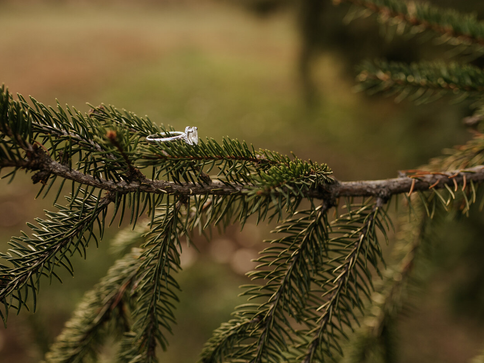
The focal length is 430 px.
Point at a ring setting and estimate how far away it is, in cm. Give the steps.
Location: (176, 136)
Opposite edges: (145, 138), (198, 135)
Apparent span = √((198 - 145)² + (138 - 135)²) = 53 px
Actual span ≈ 2.4 cm
Distance = focal length × actual span / apparent span = 430 × 2.4 / 53 = 19.5 cm
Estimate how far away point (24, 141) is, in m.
0.163
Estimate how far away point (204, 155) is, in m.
0.185
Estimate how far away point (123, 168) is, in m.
0.171
